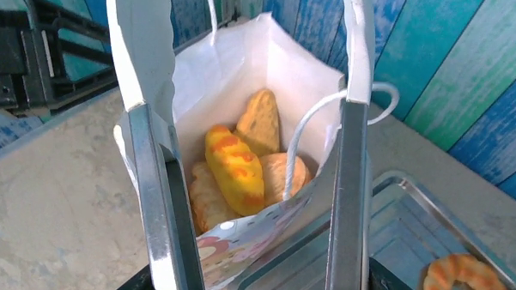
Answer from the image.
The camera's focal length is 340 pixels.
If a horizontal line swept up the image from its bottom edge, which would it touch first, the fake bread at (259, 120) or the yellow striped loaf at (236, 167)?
The yellow striped loaf
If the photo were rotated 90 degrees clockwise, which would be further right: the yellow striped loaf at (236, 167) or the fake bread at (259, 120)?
The fake bread
